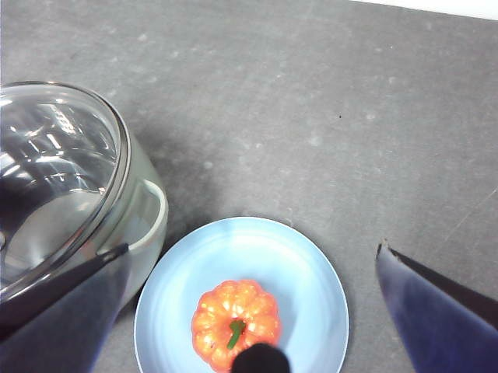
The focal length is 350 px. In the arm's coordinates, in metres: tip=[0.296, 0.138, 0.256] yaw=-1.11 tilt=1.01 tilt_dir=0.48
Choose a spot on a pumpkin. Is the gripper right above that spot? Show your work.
Pumpkin: at (233, 311)
Where the gripper would land: (258, 355)
Error right in the image ~ -0.022 m
Error up in the image ~ 0.032 m
Image right, in the arm's axes = (cos(yaw), sin(yaw)) = (cos(-1.11), sin(-1.11)) = (0.445, -0.896)
Image up, in the arm's axes = (-sin(yaw), cos(yaw)) = (0.896, 0.445)
Move = error right * image right + error up * image up = -0.022 * (0.445, -0.896) + 0.032 * (0.896, 0.445) = (0.019, 0.034) m
Goal = tip + move = (0.296, 0.138) + (0.019, 0.034) = (0.315, 0.172) m
Distance to move = sqrt(0.019**2 + 0.034**2) = 0.039 m
Lined up (within 0.02 m)? 0.039 >= 0.02, so no
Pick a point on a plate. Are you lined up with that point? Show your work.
Plate: at (310, 287)
Where the gripper would land: (258, 355)
Error right in the image ~ 0.052 m
Error up in the image ~ 0.071 m
Image right, in the arm's axes = (cos(yaw), sin(yaw)) = (cos(-1.11), sin(-1.11)) = (0.445, -0.896)
Image up, in the arm's axes = (-sin(yaw), cos(yaw)) = (0.896, 0.445)
Move = error right * image right + error up * image up = 0.052 * (0.445, -0.896) + 0.071 * (0.896, 0.445) = (0.087, -0.015) m
Goal = tip + move = (0.296, 0.138) + (0.087, -0.015) = (0.383, 0.123) m
Distance to move = sqrt(0.087**2 + (-0.015)**2) = 0.088 m
Lined up (within 0.02 m)? 0.088 >= 0.02, so no
